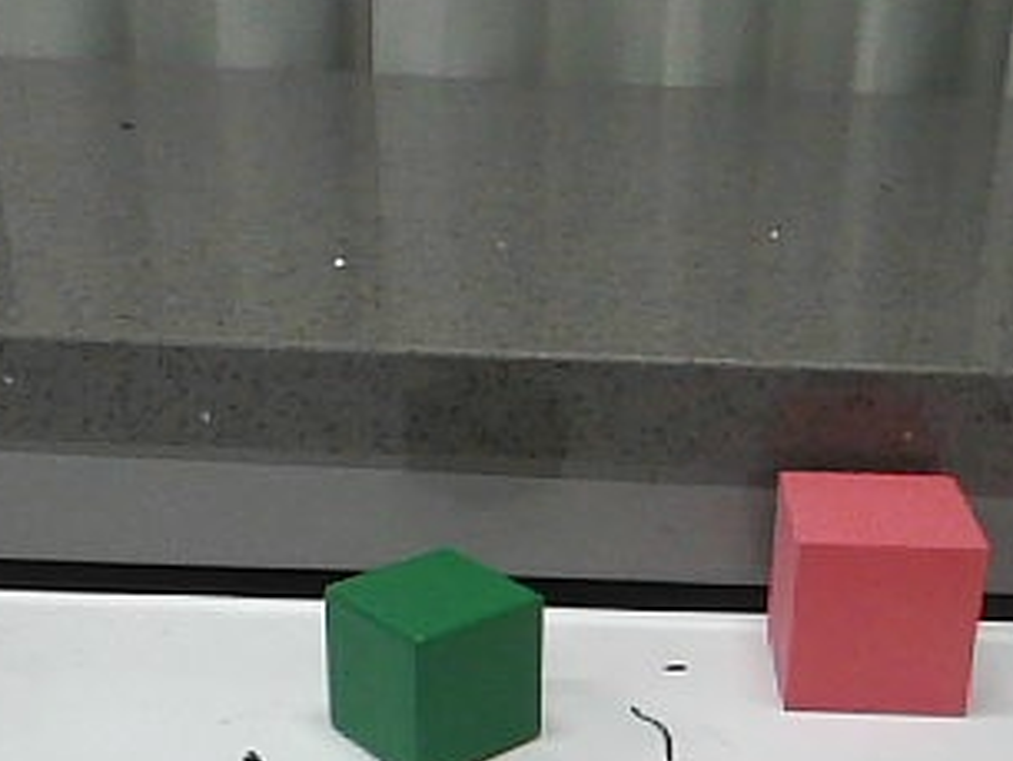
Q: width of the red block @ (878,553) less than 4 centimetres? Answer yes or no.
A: No.
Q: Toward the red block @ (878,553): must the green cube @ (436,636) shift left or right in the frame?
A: Right.
